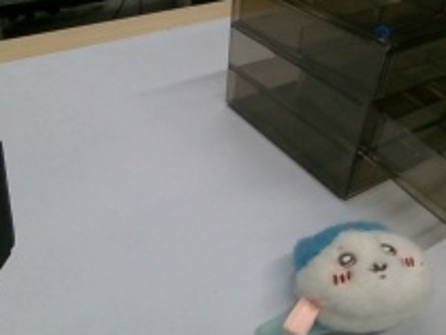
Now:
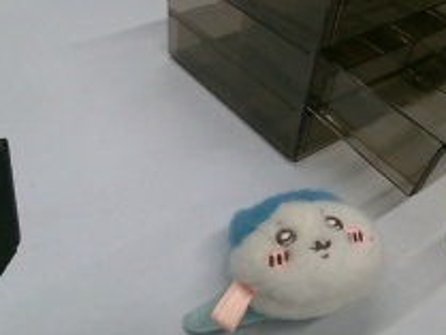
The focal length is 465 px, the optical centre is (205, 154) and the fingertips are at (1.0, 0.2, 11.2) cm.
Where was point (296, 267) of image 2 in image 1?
[358, 285]
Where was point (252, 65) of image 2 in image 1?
[307, 113]
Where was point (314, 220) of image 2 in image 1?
[371, 247]
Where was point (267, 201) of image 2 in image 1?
[328, 230]
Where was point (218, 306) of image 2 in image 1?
[289, 318]
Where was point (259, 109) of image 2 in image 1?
[312, 153]
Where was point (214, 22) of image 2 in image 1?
[269, 74]
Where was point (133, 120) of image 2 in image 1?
[197, 159]
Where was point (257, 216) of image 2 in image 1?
[319, 242]
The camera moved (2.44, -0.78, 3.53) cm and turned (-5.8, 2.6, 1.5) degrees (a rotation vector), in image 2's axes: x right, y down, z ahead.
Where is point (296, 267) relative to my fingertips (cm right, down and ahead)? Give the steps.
Same point in image 1: (358, 285)
Lens distortion: small
With the camera's turn undone = (358, 285) rotated by (5.8, -2.6, -1.5) degrees = (334, 230)
Shift in x = 334 − 296 = 38 px
Pixels from centre = 334 − 205 = 129 px
Depth = (focal length × move right − pixels from centre × move ahead) / shift = (465 × 2.44 − 129 × 3.53) / 38 = (1134.6 − 455.37) / 38 = 679.23 / 38 = 17.9 cm
Right of the camera = (x − centre x) × depth / focal length = (296 − 205) × 17.9 / 465 = 3.5 cm
Down from the camera = (y − centre y) × depth / focal length = (267 − 154) × 17.9 / 465 = 4.3 cm
Offset = (right, down, depth) − fingertips = (3.5, 4.3, 17.9) − (1.0, 0.2, 11.2) = (2.5, 4.1, 6.7) cm
Between the fingers? no
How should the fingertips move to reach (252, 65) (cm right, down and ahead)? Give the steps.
Same point in image 1: (307, 113)
Lens distortion: small
With the camera's turn undone = (307, 113) rotated by (5.8, -2.6, -1.5) degrees = (285, 63)
Shift in x = 285 − 252 = 33 px
Pixels from centre = 285 − 205 = 80 px
Depth = (focal length × move right − pixels from centre × move ahead) / shift = (465 × 2.44 − 80 × 3.53) / 33 = (1134.6 − 282.4) / 33 = 852.2 / 33 = 25.8 cm
Right of the camera = (x − centre x) × depth / focal length = (252 − 205) × 25.8 / 465 = 2.6 cm
Down from the camera = (y − centre y) × depth / focal length = (65 − 154) × 25.8 / 465 = -4.9 cm
Offset = (right, down, depth) − fingertips = (2.6, -4.9, 25.8) − (1.0, 0.2, 11.2) = (1.6, -5.1, 14.6) cm
Between the fingers? no
